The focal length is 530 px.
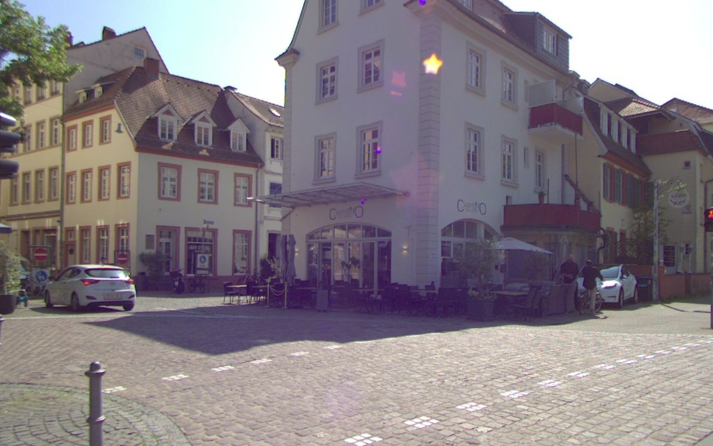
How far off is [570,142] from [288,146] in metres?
14.3

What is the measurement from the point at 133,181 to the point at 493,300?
2192cm

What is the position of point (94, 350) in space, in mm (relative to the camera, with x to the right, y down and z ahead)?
(-4264, 2000, 8387)

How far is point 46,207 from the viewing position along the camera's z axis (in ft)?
113

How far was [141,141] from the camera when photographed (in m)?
29.2

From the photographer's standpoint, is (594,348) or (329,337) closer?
(594,348)

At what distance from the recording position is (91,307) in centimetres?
1762

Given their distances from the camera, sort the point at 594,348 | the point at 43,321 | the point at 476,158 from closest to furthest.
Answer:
the point at 594,348 < the point at 43,321 < the point at 476,158

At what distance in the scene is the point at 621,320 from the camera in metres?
15.1

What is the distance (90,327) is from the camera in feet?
35.2

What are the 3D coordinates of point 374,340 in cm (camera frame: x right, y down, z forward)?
(32, 205, 950)

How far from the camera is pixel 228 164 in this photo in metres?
32.5

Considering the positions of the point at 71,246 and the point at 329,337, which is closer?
the point at 329,337

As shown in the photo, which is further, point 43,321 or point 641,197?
point 641,197

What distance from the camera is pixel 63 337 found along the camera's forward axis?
378 inches

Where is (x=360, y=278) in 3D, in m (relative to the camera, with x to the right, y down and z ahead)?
(0.16, 2.17, 21.33)

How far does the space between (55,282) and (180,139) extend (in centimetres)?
1546

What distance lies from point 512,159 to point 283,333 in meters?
16.3

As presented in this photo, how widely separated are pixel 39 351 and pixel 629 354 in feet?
31.0

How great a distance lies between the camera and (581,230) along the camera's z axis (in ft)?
72.1

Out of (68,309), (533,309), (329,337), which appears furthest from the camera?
(68,309)

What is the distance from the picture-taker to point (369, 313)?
53.3 ft

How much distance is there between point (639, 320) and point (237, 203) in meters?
23.8
